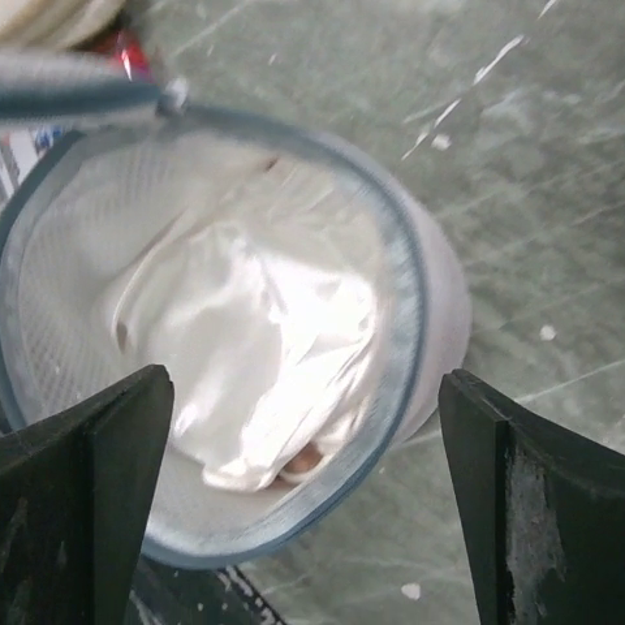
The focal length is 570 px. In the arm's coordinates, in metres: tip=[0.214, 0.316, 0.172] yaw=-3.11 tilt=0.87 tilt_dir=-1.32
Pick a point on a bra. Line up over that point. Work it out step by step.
Bra: at (246, 313)
Going straight down, the gripper lands at: (391, 337)
Error right in the image: about -0.051 m
Error up in the image: about 0.015 m
Image right, in the arm's axes = (cos(yaw), sin(yaw)) = (cos(-3.11), sin(-3.11)) = (-1.000, -0.032)
Image up, in the arm's axes = (-sin(yaw), cos(yaw)) = (0.032, -1.000)
Move = error right * image right + error up * image up = -0.051 * (-1.000, -0.032) + 0.015 * (0.032, -1.000) = (0.051, -0.013) m
Target = tip + move = (0.214, 0.316) + (0.051, -0.013) = (0.265, 0.303) m
Length of the move = sqrt(0.051^2 + (-0.013)^2) = 0.053 m
Lined up to begin with (within 0.02 m)? 0.053 >= 0.02, so no
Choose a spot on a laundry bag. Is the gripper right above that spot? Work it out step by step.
Laundry bag: at (402, 313)
Going straight down, the gripper lands at: (391, 337)
Error right in the image: about 0.024 m
Error up in the image: about 0.017 m
Image right, in the arm's axes = (cos(yaw), sin(yaw)) = (cos(-3.11), sin(-3.11)) = (-1.000, -0.032)
Image up, in the arm's axes = (-sin(yaw), cos(yaw)) = (0.032, -1.000)
Move = error right * image right + error up * image up = 0.024 * (-1.000, -0.032) + 0.017 * (0.032, -1.000) = (-0.023, -0.018) m
Target = tip + move = (0.214, 0.316) + (-0.023, -0.018) = (0.191, 0.298) m
Length of the move = sqrt((-0.023)^2 + (-0.018)^2) = 0.029 m
Lined up (within 0.02 m)? 0.029 >= 0.02, so no
